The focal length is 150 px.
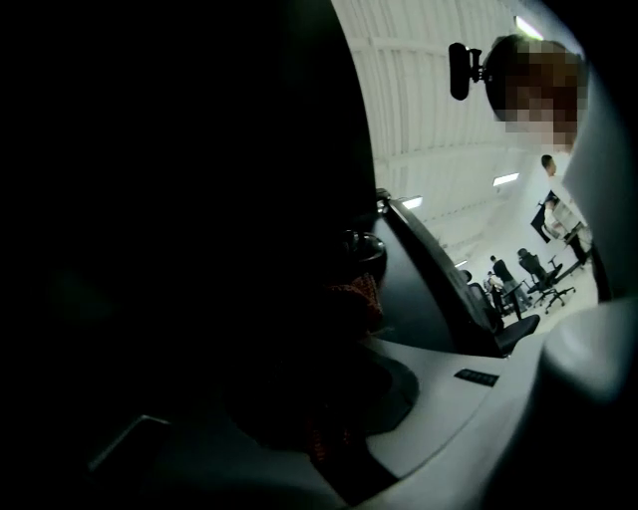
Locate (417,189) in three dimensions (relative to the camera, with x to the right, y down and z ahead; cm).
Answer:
(165.3, -107.7, 219.3)

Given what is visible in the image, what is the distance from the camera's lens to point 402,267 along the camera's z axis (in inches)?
5.84

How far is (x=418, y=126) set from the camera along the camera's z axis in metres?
1.416

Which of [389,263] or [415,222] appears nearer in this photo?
[389,263]

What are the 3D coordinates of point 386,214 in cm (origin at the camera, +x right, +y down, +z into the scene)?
(9.8, -5.6, 20.8)

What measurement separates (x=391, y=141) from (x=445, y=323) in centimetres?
226.4

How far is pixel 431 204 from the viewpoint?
8.163 ft

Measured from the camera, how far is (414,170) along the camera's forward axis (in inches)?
75.52

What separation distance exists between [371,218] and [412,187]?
8.713 ft

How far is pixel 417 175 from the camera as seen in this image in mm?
1989

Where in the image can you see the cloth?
[358, 298]

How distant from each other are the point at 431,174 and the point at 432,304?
2.874 m

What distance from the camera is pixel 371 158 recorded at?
141 mm

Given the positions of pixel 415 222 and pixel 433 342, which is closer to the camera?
pixel 433 342

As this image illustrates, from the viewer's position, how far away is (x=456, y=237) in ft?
11.567

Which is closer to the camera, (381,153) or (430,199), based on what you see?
(381,153)

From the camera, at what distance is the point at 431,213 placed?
2673mm

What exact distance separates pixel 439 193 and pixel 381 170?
59.27 inches
